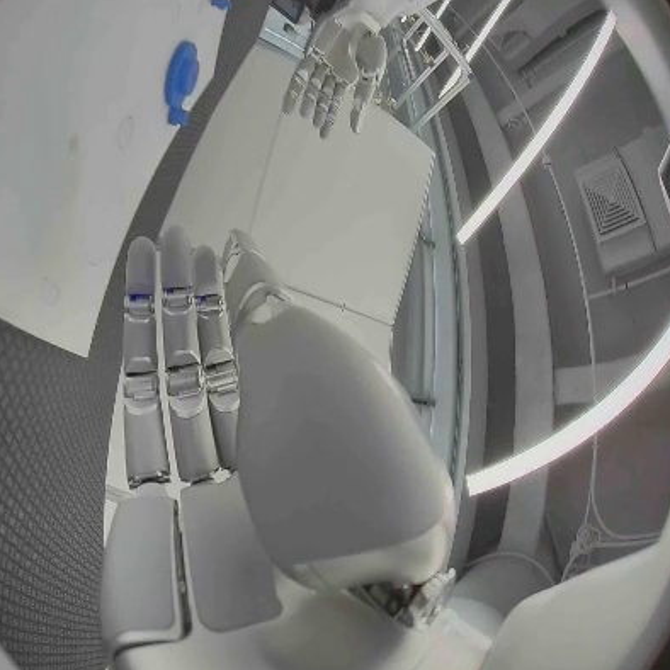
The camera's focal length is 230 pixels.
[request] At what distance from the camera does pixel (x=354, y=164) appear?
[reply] Around 1.096 m.
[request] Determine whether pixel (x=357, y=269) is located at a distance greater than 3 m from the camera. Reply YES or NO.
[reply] NO
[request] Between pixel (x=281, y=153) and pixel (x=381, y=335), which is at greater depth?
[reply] Pixel (x=381, y=335) is deeper.
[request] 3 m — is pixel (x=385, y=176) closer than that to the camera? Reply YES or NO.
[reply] YES
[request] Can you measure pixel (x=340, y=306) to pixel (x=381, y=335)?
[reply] Estimated: 0.311 m.
